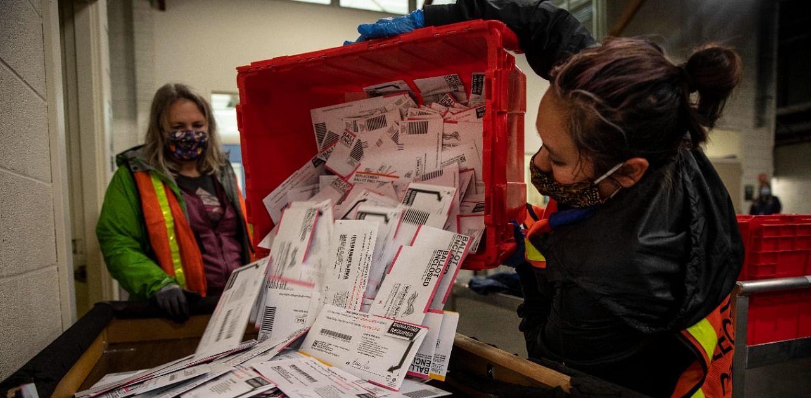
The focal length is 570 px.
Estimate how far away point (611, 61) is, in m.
0.788
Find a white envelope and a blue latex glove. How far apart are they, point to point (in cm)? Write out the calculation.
White envelope: pixel (364, 345), depth ~ 95.1 cm
Blue latex glove: pixel (390, 26), depth ~ 107.0 cm
Difference across the image ~ 56.7 cm
Depth difference = 107.0 - 95.1 = 11.9 cm
Straight-line distance = sqrt(difference across the image**2 + depth difference**2) = sqrt(56.7**2 + 11.9**2) = 57.9 cm
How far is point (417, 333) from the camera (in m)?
0.912
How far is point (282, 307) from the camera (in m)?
1.124
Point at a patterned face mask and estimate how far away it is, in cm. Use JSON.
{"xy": [569, 191], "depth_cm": 88.4}
